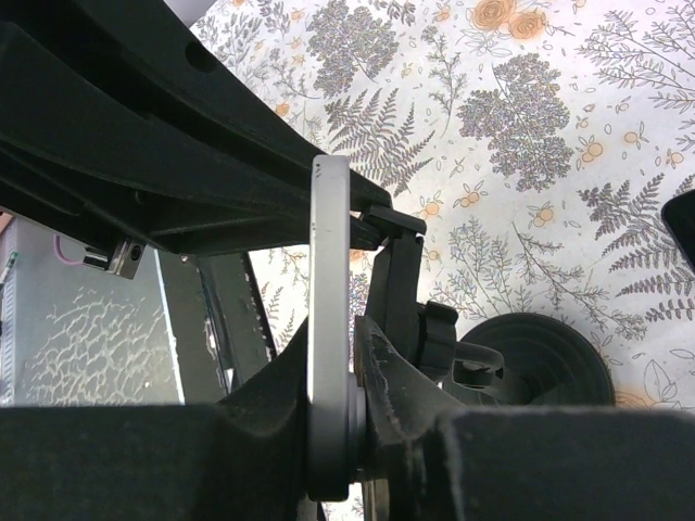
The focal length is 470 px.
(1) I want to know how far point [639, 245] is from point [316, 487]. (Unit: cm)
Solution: 31.7
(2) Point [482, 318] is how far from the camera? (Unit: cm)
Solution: 36.0
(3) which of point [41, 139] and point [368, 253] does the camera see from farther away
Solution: point [368, 253]
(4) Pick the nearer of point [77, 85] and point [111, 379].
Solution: point [77, 85]
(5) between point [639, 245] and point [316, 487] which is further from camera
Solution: point [639, 245]
